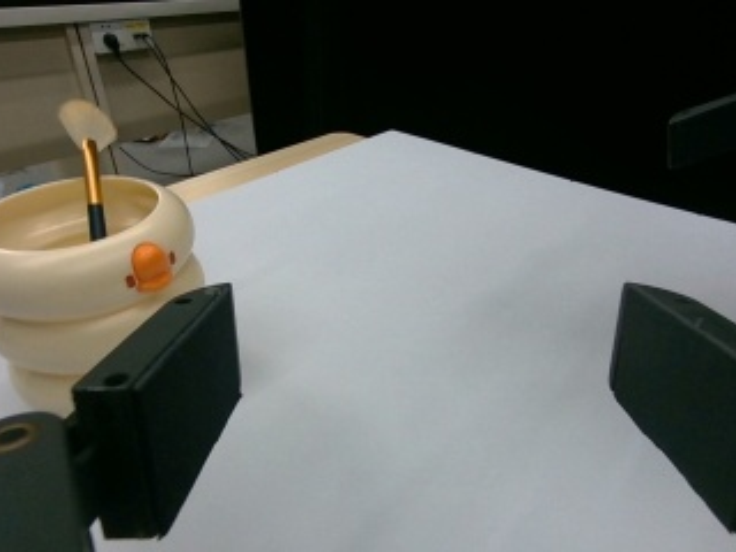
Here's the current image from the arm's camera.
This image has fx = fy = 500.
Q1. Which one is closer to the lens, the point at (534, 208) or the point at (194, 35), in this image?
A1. Of the two, the point at (534, 208) and the point at (194, 35), the one nearest the camera is the point at (534, 208).

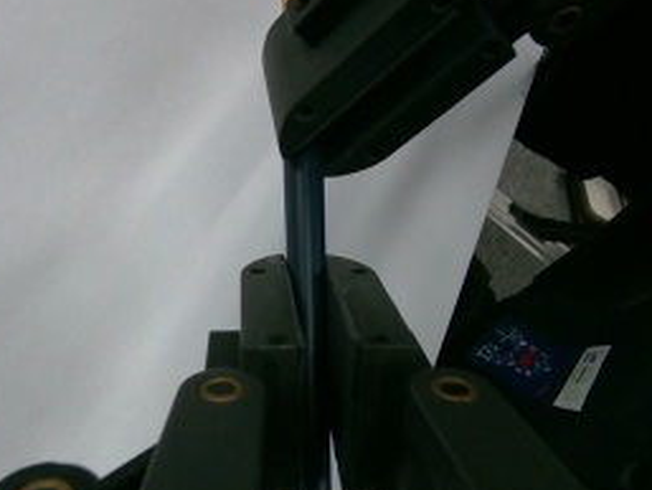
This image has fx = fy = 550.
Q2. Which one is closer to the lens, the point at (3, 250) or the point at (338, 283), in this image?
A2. Of the two, the point at (3, 250) and the point at (338, 283), the one nearest the camera is the point at (338, 283).

